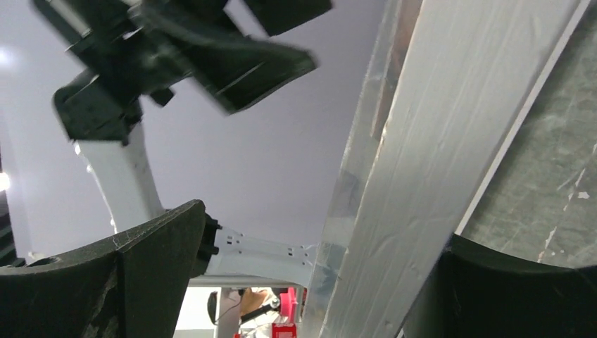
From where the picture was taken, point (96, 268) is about 2.8 in away.
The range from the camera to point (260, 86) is 9.6 in.
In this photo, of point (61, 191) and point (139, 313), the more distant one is point (61, 191).
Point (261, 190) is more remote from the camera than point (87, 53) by 20.9 in.
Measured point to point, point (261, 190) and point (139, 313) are 28.4 in apart.
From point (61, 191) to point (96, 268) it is 36.7 in.
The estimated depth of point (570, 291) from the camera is 1.8 in.
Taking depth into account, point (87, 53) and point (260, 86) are 6.7 in apart.
